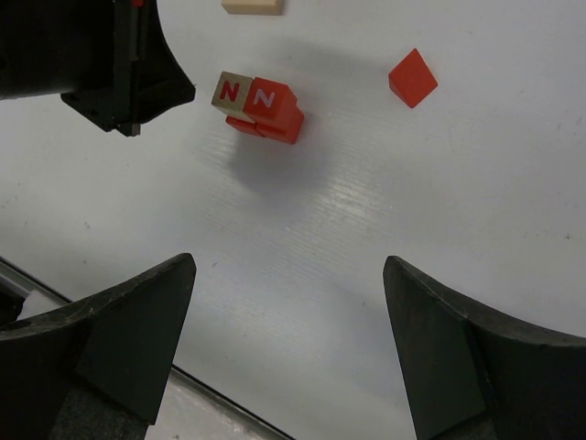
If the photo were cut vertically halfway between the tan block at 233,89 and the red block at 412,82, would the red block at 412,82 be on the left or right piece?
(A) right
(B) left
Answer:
A
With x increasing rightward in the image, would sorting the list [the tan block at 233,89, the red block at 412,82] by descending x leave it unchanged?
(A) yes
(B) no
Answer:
B
